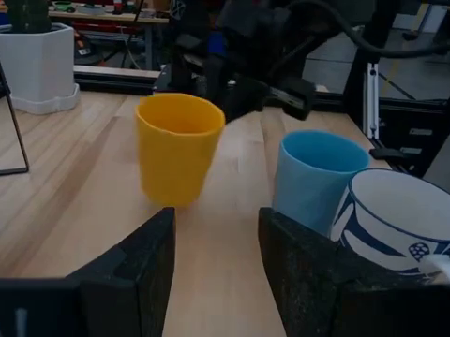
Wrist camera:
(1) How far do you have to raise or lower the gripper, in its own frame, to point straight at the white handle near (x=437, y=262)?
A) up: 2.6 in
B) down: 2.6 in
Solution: B)
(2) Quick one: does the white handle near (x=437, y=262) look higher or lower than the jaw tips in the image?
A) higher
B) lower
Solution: B)
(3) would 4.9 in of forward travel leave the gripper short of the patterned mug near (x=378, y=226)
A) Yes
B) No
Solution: B)
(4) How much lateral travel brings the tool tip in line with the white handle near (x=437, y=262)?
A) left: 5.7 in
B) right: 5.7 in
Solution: B)
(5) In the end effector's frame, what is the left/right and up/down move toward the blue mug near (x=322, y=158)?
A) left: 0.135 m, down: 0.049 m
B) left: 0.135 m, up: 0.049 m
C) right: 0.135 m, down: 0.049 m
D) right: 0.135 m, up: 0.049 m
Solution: C)
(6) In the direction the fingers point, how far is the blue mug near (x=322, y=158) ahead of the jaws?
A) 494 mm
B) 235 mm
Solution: B)
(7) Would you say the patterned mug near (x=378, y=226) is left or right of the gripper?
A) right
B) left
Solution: A)
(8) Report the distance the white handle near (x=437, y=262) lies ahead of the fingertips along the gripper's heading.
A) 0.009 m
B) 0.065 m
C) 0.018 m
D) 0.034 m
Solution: B)
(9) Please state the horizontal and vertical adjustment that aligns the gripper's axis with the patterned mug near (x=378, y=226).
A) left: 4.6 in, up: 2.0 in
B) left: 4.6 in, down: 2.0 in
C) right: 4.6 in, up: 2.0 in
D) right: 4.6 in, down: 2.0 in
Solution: D)
